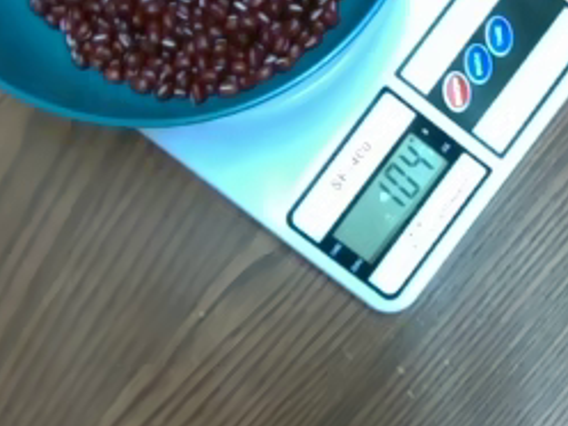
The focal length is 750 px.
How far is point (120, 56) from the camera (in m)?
0.270
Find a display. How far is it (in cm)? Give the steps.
Position in the image: (397, 191)
Edges: (351, 251), (429, 149)
Size in pixels = sqrt((429 - 351)^2 + (251 - 149)^2) = 128 px
Physical size ≈ 5.2 cm
Depth = focal length * physical size / size in pixels = 750 * 5.2 / 128 = 30.5 cm
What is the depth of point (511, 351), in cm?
31.6
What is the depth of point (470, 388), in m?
0.315
